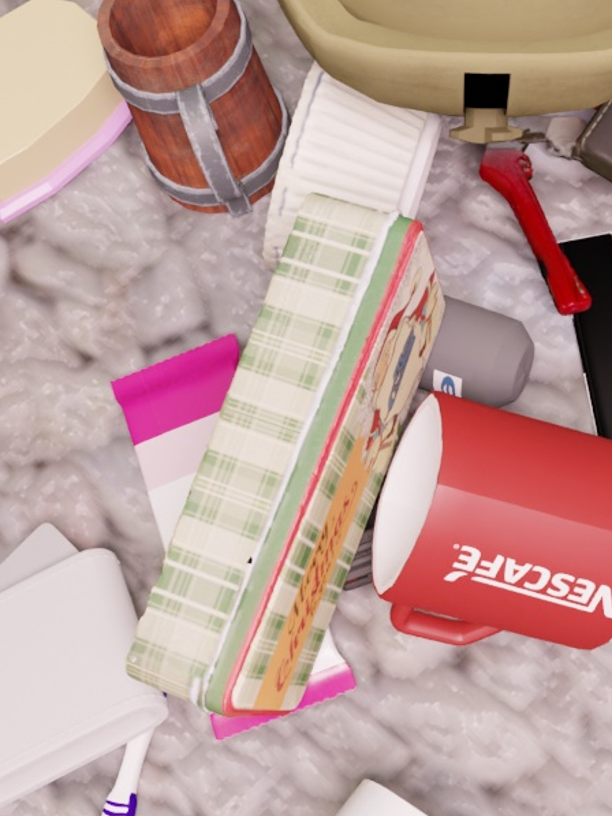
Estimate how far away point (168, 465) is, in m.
0.595
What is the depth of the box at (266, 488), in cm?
51.7
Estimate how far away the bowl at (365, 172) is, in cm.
61.3
